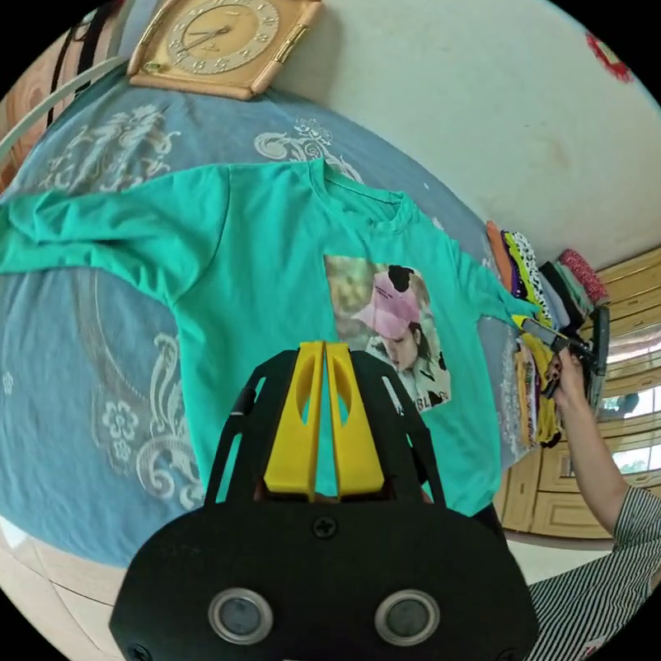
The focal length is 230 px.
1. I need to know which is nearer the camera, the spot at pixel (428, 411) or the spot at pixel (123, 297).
spot at pixel (123, 297)
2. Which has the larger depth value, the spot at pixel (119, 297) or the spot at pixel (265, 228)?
spot at pixel (265, 228)
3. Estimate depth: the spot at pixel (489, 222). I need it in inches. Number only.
47
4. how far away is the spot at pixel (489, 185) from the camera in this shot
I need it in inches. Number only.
41
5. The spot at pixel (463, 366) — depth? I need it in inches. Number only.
25
